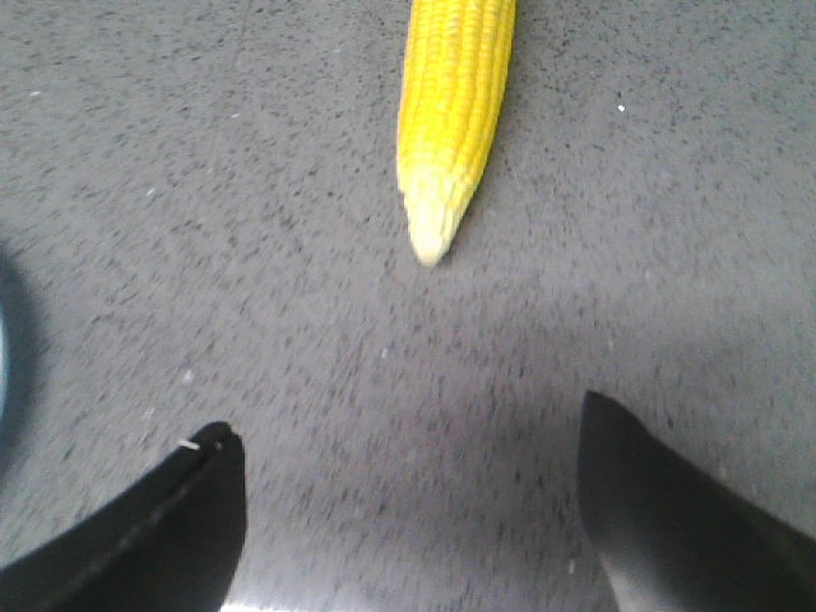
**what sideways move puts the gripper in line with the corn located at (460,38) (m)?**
0.02 m to the right.

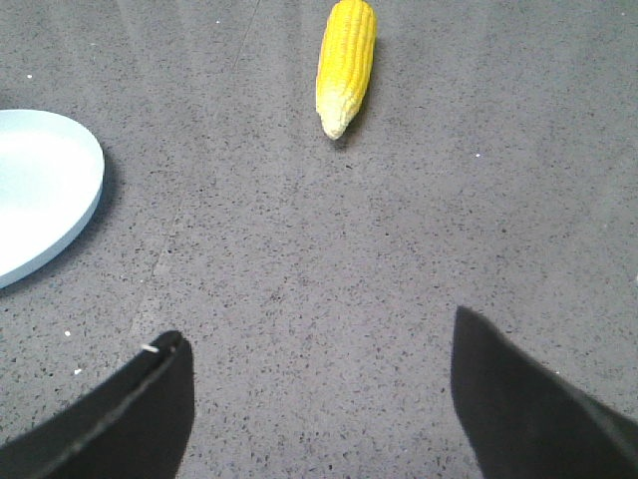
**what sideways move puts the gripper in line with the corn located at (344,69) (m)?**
0.02 m to the right.

